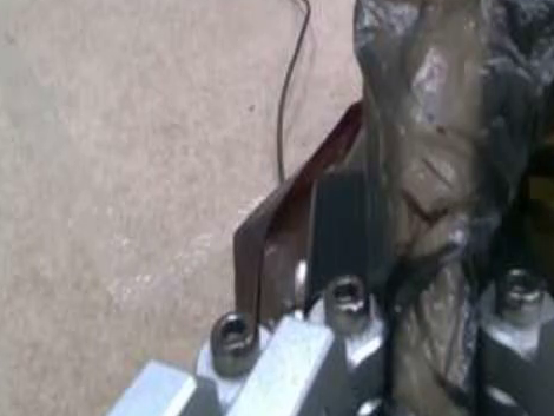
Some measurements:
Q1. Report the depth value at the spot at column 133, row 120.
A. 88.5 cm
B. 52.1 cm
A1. A

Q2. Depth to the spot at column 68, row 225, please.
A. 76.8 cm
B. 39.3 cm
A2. A

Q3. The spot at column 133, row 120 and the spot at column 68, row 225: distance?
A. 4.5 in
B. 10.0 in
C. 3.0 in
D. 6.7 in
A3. D

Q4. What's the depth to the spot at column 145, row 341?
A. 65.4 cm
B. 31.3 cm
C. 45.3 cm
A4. A

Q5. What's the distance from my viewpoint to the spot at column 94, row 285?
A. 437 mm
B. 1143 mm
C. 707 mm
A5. C

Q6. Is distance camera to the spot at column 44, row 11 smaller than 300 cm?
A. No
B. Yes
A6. B

